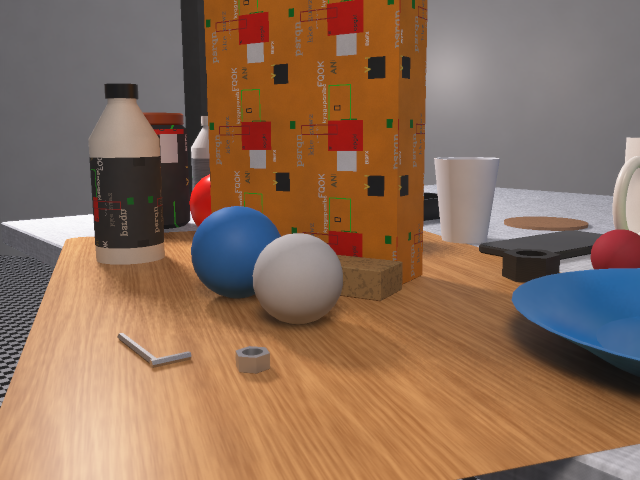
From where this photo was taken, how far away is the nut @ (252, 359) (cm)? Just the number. 32.0
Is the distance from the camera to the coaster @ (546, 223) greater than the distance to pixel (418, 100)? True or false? True.
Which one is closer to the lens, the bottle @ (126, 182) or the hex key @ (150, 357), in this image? hex key
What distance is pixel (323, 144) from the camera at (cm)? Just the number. 51.0
